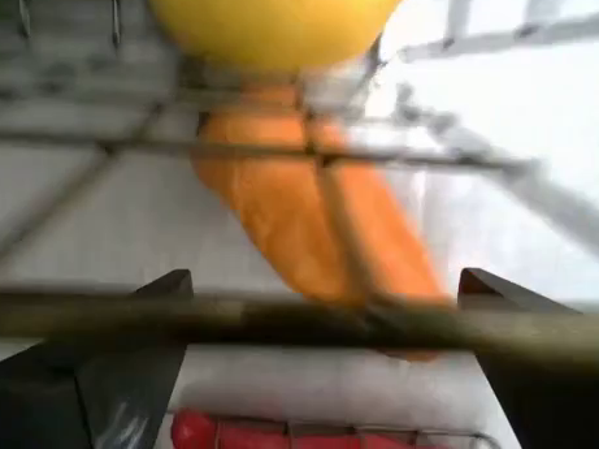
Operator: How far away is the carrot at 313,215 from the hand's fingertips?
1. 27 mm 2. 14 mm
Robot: 1
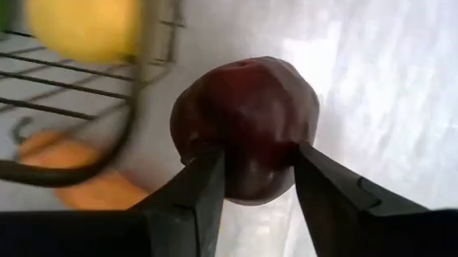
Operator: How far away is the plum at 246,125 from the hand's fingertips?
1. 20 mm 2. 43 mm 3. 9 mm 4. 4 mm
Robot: 1
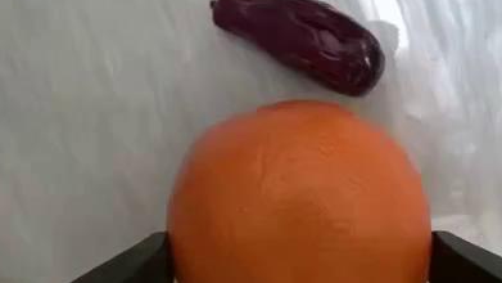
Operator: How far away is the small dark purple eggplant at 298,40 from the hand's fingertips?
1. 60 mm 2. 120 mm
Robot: 1
